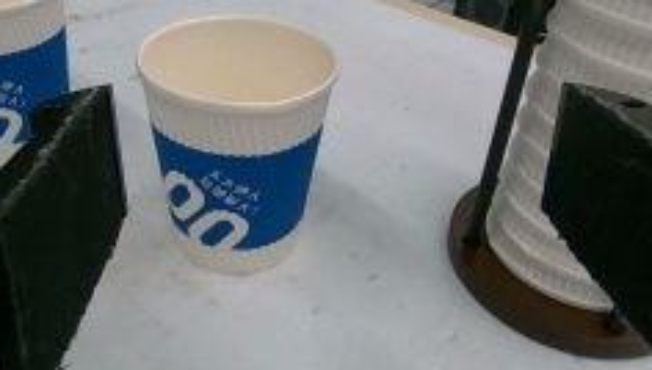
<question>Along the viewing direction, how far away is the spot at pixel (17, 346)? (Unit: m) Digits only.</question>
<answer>0.072</answer>
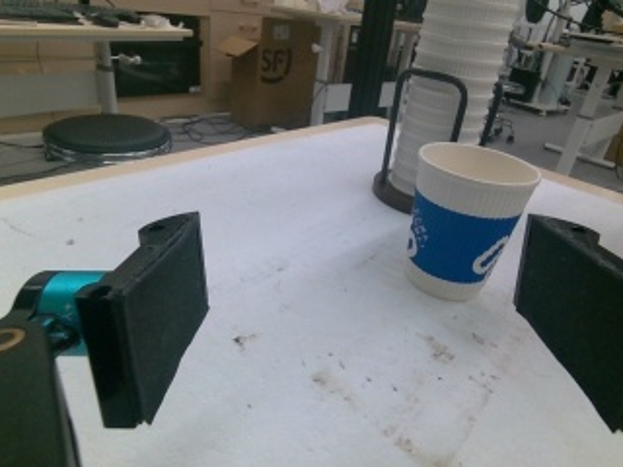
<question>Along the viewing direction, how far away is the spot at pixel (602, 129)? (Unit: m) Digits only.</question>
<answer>2.723</answer>
